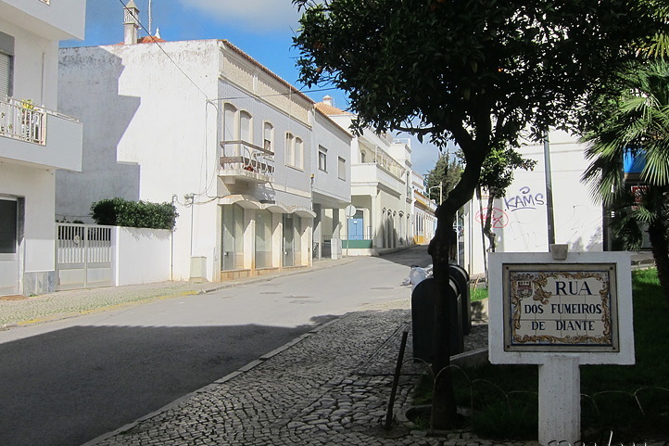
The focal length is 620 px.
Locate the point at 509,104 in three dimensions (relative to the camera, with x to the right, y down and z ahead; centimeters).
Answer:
(154, -105, 542)

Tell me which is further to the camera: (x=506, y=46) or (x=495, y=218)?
(x=495, y=218)

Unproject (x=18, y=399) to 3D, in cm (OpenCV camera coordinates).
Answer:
(-325, 181, 641)

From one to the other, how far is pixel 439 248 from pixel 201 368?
162 inches

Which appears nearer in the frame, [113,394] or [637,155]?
[113,394]

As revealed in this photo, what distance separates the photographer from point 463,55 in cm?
450

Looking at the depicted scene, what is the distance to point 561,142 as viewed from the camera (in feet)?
65.8

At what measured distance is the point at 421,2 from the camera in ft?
16.0

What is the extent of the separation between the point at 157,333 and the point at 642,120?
8332 millimetres

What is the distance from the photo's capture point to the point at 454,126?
17.4ft

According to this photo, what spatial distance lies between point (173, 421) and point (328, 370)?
246 centimetres

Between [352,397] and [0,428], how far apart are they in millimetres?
3210

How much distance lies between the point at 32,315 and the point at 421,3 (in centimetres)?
1065

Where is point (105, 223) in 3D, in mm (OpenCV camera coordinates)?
(-7351, 0, 19930)

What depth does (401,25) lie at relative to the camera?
4850 mm

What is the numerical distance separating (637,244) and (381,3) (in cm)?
736

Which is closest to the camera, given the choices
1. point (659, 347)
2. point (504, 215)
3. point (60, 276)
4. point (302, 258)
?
point (659, 347)

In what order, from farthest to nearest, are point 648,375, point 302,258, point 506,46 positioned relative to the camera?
point 302,258 → point 648,375 → point 506,46

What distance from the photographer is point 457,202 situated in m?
5.20

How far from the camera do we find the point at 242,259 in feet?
81.4

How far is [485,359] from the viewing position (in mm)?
6945

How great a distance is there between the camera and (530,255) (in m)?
4.58

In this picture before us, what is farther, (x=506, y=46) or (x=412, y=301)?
(x=412, y=301)
